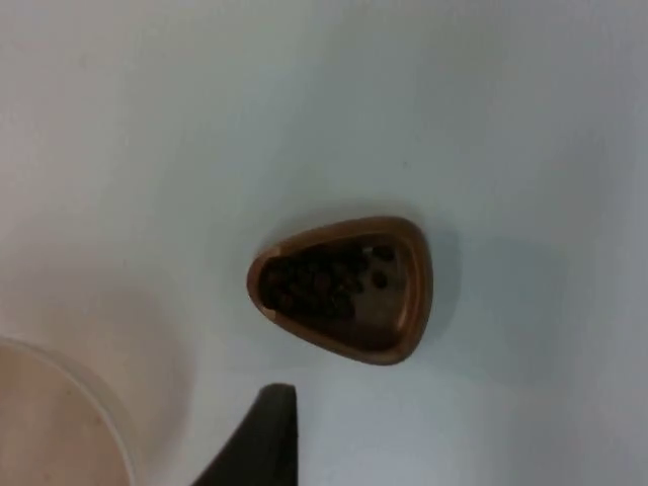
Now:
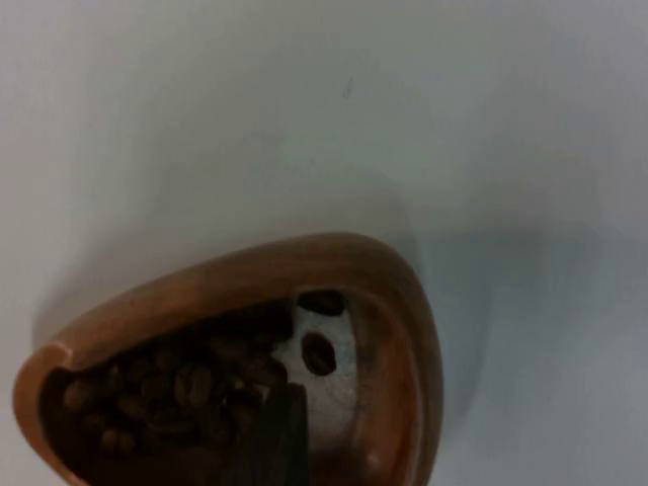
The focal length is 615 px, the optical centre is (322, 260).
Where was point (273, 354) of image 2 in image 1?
[358, 278]
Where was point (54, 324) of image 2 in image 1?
[260, 251]
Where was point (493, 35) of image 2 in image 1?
[470, 142]
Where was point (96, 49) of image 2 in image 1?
[301, 136]
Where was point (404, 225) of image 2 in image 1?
[425, 222]
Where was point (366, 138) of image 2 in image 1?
[410, 181]
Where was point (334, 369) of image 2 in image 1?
[386, 287]
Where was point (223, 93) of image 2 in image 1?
[350, 157]
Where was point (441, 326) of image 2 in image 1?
[440, 273]
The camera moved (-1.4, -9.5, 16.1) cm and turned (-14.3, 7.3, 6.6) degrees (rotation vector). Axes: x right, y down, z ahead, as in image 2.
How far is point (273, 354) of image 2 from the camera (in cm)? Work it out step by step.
Same point in image 1: (358, 278)
Lens distortion: small
Without the rotation = (358, 278) rotated by (14.3, -7.3, -6.6) degrees = (272, 123)
Disparity in y = 123 − 354 = -231 px
Pixels from centre = 123 − 260 = -137 px
Depth = (focal length × move down − pixels from centre × move ahead) / disparity = (615 × (-9.5) − (-137) × 16.1) / (-231) = (-5842.5 − (-2205.7)) / (-231) = -3636.8 / (-231) = 15.7 cm
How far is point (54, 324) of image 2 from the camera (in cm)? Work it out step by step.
Same point in image 1: (260, 251)
Lens distortion: small
Without the rotation = (260, 251) rotated by (14.3, -7.3, -6.6) degrees = (166, 104)
Disparity in y = 104 − 324 = -220 px
Pixels from centre = 104 − 260 = -156 px
Depth = (focal length × move down − pixels from centre × move ahead) / disparity = (615 × (-9.5) − (-156) × 16.1) / (-220) = (-5842.5 − (-2511.6)) / (-220) = -3330.9 / (-220) = 15.1 cm
